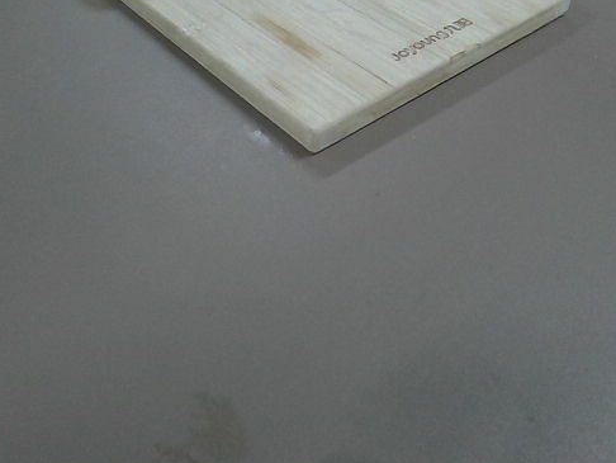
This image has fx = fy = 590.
**Question:** For this photo, is pixel 24,183 or pixel 15,274 closer to the camera?
**Answer:** pixel 15,274

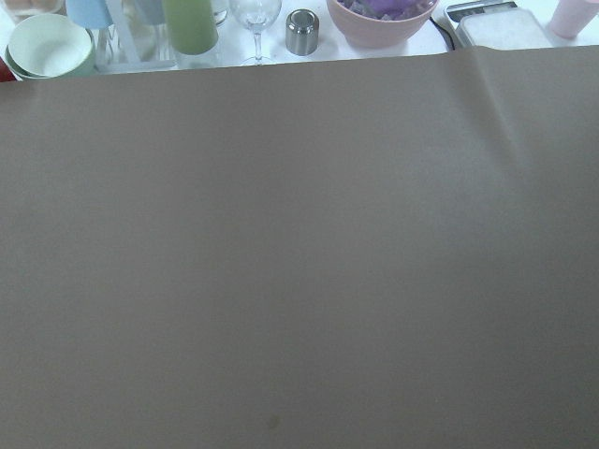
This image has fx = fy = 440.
**Question:** For this photo, is pixel 117,138 or pixel 486,323 closer to the camera?
**Answer:** pixel 486,323

